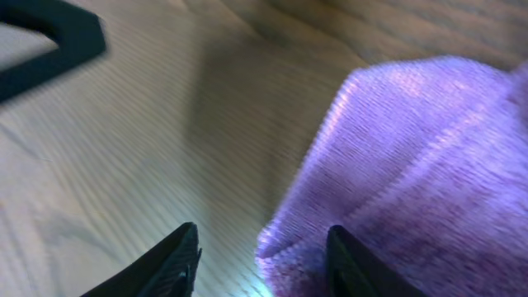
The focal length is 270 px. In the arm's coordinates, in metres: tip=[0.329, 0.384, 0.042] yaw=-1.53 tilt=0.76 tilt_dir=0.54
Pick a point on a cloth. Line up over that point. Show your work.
Cloth: at (413, 173)
Where the gripper would land: (286, 237)
Gap right in the picture ≈ 0.052 m
Gap up in the picture ≈ 0.026 m
Picture right, in the arm's axes = (cos(yaw), sin(yaw)) = (cos(-1.53), sin(-1.53)) = (0.041, -0.999)
Picture up, in the arm's axes = (-sin(yaw), cos(yaw)) = (0.999, 0.041)
Move = gap right × picture right + gap up × picture up = 0.052 × (0.041, -0.999) + 0.026 × (0.999, 0.041) = (0.028, -0.051) m
Target = tip + move = (0.329, 0.384) + (0.028, -0.051) = (0.357, 0.333) m
Distance to move = √(0.028² + (-0.051)²) = 0.058 m
Already lined up (within 0.02 m)? 0.058 ≥ 0.02, so no
